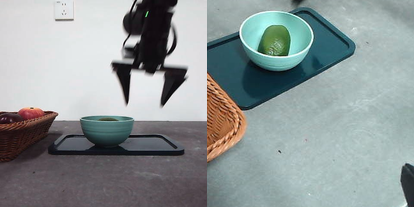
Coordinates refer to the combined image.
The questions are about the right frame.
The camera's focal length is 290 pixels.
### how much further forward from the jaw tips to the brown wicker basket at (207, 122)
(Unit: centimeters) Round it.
26 centimeters or so.

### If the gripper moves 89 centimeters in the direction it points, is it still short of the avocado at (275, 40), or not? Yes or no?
no

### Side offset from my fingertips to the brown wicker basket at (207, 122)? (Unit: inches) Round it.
Estimate: 5 inches to the left.

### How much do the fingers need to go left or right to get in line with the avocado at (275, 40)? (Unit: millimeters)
Probably 35 millimeters to the left.

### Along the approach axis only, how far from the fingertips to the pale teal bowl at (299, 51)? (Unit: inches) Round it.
That'd be 15 inches.

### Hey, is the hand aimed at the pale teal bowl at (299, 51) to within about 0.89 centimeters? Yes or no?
no

